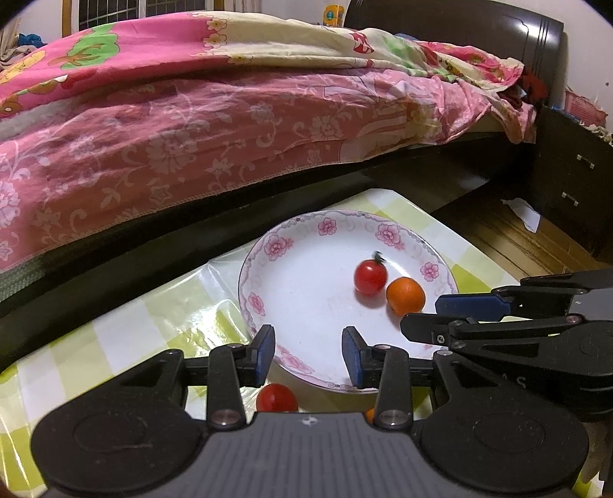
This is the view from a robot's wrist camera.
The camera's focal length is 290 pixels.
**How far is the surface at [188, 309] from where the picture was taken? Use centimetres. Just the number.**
23.1

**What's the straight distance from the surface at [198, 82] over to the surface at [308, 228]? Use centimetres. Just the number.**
18.0

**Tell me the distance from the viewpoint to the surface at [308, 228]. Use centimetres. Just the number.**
28.1

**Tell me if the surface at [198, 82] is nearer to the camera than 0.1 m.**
no

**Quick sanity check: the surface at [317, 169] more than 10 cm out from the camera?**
yes

